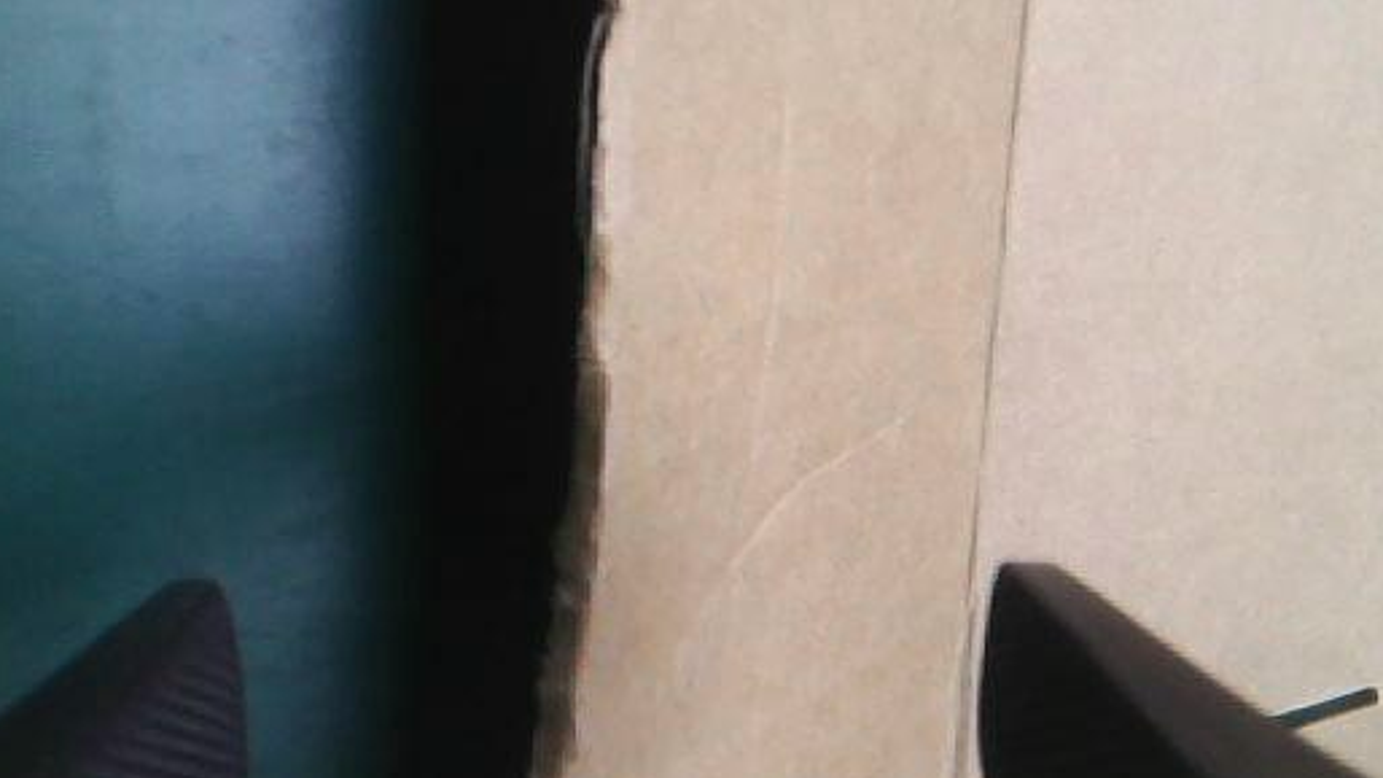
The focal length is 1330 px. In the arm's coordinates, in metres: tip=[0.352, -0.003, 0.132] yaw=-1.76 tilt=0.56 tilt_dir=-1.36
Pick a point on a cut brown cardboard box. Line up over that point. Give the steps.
Cut brown cardboard box: at (1034, 144)
Going straight down, the gripper lands at: (412, 530)
Offset right in the image: about 0.107 m
Offset up in the image: about 0.043 m
Image right, in the arm's axes = (cos(yaw), sin(yaw)) = (cos(-1.76), sin(-1.76)) = (-0.188, -0.982)
Image up, in the arm's axes = (-sin(yaw), cos(yaw)) = (0.982, -0.188)
Move = offset right * image right + offset up * image up = 0.107 * (-0.188, -0.982) + 0.043 * (0.982, -0.188) = (0.022, -0.113) m
Target = tip + move = (0.352, -0.003) + (0.022, -0.113) = (0.374, -0.116) m
Length of the move = sqrt(0.022^2 + (-0.113)^2) = 0.115 m
Already lined up (within 0.02 m)? 0.115 >= 0.02, so no
